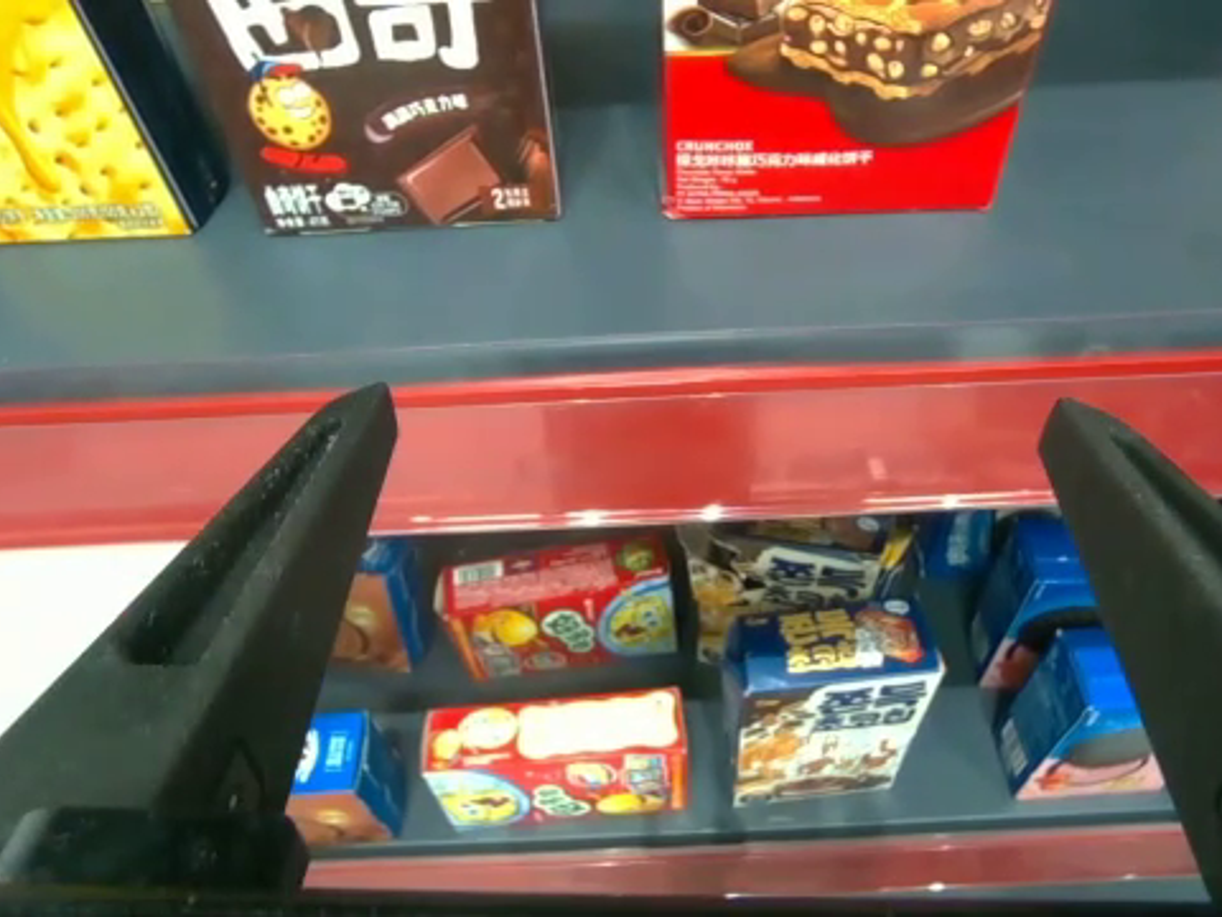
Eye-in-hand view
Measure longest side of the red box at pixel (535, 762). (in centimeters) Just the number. 15.5
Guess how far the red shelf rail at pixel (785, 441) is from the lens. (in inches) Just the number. 8.8
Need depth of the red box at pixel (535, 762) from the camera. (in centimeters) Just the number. 48.6
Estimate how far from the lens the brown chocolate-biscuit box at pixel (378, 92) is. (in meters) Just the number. 0.229
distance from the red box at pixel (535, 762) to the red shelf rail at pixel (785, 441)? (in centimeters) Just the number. 33.4
